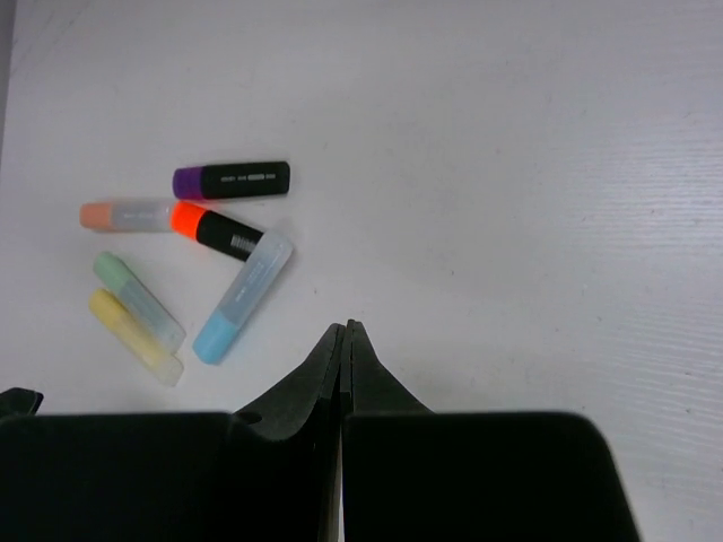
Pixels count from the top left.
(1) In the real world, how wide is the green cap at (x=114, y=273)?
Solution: 26 mm
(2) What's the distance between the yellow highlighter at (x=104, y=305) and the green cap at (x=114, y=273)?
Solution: 30 mm
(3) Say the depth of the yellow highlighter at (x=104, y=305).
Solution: 385 mm
